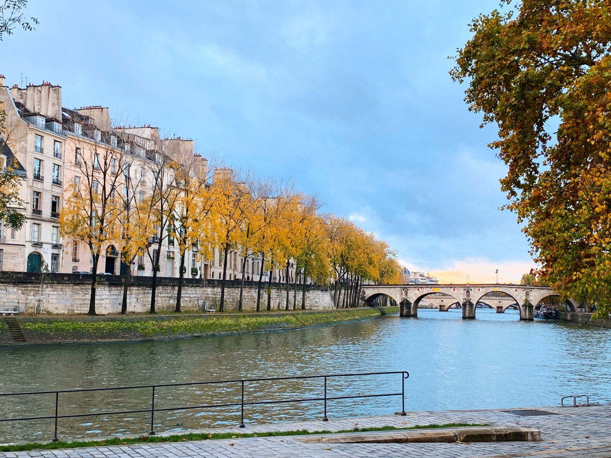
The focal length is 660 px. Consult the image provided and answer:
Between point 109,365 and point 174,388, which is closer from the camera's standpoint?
point 174,388

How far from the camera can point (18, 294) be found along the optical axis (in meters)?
47.1

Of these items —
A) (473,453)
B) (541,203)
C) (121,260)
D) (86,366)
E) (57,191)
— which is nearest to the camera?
(473,453)

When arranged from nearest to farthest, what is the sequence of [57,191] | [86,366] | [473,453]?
[473,453]
[86,366]
[57,191]

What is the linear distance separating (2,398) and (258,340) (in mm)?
27554

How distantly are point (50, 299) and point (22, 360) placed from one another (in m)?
16.9

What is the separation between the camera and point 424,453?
1173 cm

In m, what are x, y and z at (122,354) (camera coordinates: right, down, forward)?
(-10.30, 7.09, 37.11)

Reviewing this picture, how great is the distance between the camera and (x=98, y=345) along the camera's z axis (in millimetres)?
41864

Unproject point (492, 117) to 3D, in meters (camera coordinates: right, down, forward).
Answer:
(5.96, -3.55, 21.14)

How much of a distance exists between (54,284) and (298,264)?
31493 mm

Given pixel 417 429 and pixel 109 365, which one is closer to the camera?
pixel 417 429

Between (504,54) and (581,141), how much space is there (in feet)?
11.0

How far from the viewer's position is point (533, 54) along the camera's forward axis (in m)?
18.9

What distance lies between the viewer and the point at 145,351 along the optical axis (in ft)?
129

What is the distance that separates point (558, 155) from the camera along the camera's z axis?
20.2 m

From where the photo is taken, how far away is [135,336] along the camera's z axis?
45.8m

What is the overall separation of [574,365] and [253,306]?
136 feet

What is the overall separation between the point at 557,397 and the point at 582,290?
1102cm

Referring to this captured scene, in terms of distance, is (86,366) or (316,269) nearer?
(86,366)

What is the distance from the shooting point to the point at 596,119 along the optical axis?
1708 cm

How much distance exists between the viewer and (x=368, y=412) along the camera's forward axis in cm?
2155

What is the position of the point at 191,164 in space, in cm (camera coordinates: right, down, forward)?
(-967, -550, 5615)
